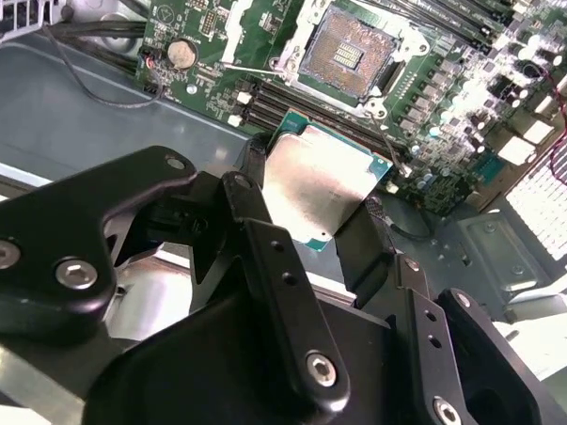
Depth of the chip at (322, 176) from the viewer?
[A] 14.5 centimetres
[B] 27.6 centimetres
A

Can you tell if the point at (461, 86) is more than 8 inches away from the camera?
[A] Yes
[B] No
A

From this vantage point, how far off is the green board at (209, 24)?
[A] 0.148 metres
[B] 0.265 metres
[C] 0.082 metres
B

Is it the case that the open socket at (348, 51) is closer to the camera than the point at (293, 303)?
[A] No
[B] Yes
A

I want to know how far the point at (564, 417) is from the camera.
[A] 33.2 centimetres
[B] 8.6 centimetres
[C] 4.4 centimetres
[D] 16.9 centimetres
B

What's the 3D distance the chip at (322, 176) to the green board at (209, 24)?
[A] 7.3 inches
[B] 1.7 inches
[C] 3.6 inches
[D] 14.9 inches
A

